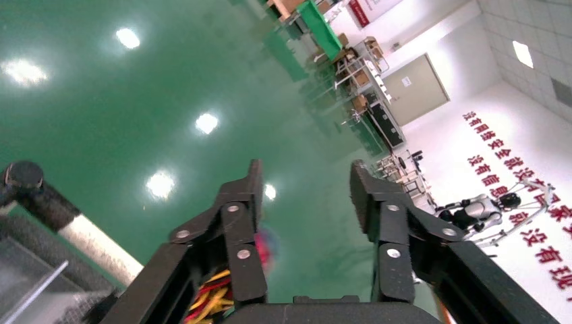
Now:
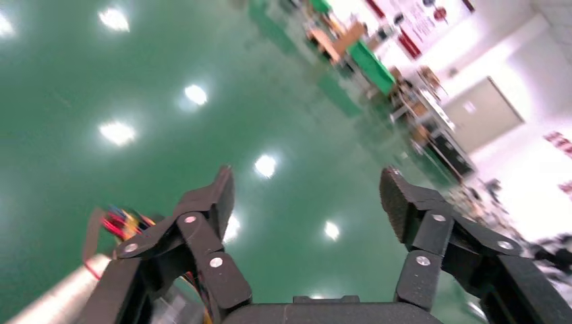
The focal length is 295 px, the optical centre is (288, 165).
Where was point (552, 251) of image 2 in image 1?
[454, 212]
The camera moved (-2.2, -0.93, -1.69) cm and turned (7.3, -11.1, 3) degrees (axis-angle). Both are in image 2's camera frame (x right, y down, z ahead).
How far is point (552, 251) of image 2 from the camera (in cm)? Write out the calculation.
In image 1: (454, 212)
Lens distortion: small
Without the rotation = (454, 212) rotated by (-7.3, 11.1, -3) degrees = (550, 250)
Disparity in x = 550 - 552 = -2 px, too small to triangulate
Depth ~ 352.9 cm
